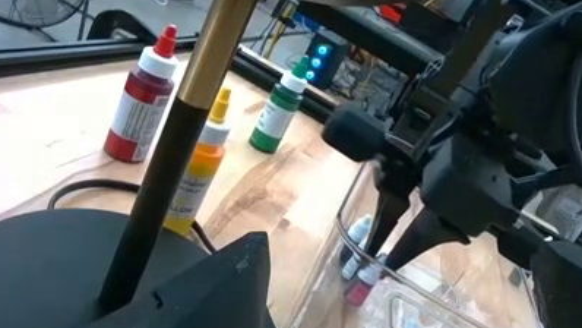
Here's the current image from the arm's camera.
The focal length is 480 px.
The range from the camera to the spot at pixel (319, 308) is 31cm.
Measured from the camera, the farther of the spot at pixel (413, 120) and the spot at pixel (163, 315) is the spot at pixel (413, 120).
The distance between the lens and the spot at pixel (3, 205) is 34cm.
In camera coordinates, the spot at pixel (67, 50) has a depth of 57cm.
